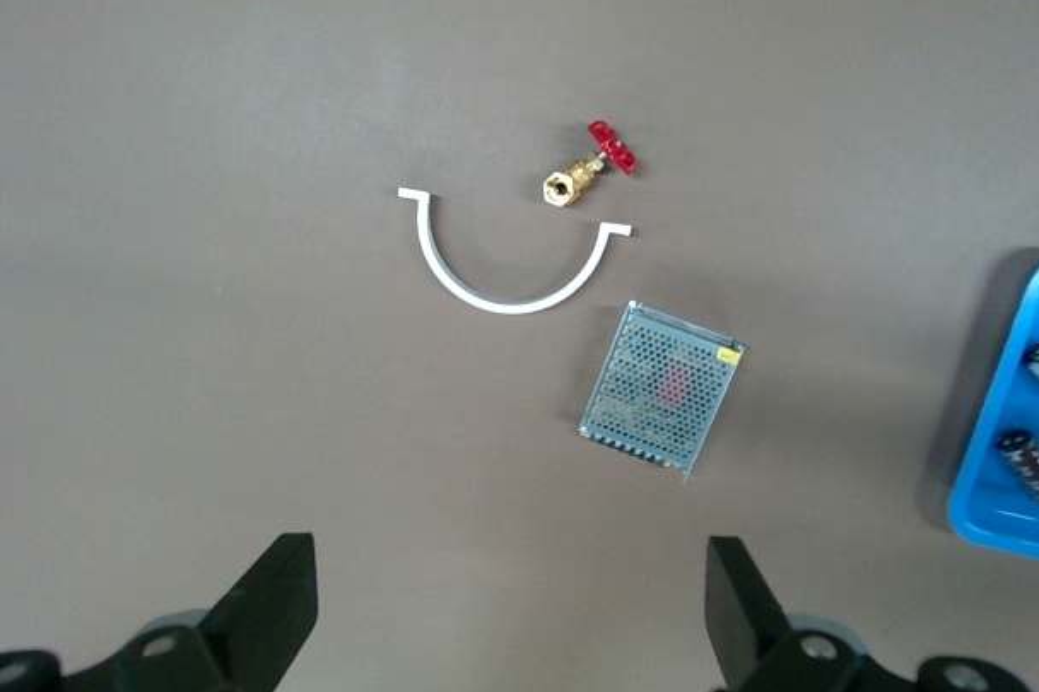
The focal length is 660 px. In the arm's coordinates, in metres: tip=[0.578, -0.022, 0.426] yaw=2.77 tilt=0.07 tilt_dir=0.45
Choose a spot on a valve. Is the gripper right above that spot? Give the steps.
Valve: at (564, 187)
Spot straight below the gripper: (564, 323)
Gap right in the picture ≈ 0.003 m
Gap up in the picture ≈ 0.118 m
Picture right, in the arm's axes = (cos(yaw), sin(yaw)) = (cos(2.77), sin(2.77)) = (-0.932, 0.363)
Picture up, in the arm's axes = (-sin(yaw), cos(yaw)) = (-0.363, -0.932)
Move = gap right × picture right + gap up × picture up = 0.003 × (-0.932, 0.363) + 0.118 × (-0.363, -0.932) = (-0.046, -0.109) m
Target = tip + move = (0.578, -0.022) + (-0.046, -0.109) = (0.532, -0.131) m
Length of the move = √((-0.046)² + (-0.109)²) = 0.118 m
Lined up (within 0.02 m)? 0.118 ≥ 0.02, so no
